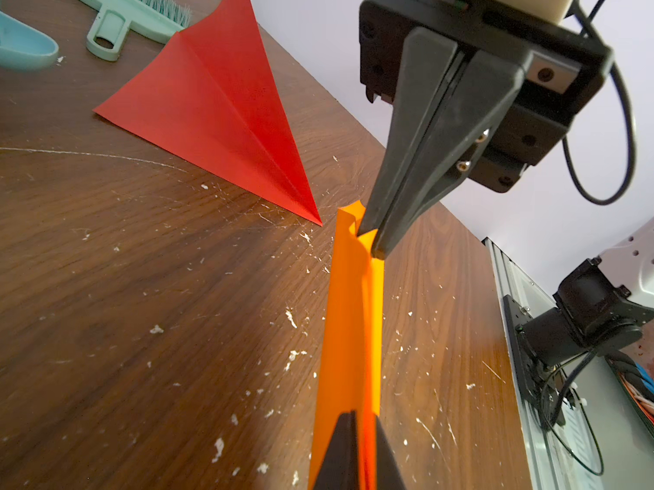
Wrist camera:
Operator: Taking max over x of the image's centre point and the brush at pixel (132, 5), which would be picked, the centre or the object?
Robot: the centre
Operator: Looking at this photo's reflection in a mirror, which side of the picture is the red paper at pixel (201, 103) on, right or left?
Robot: right
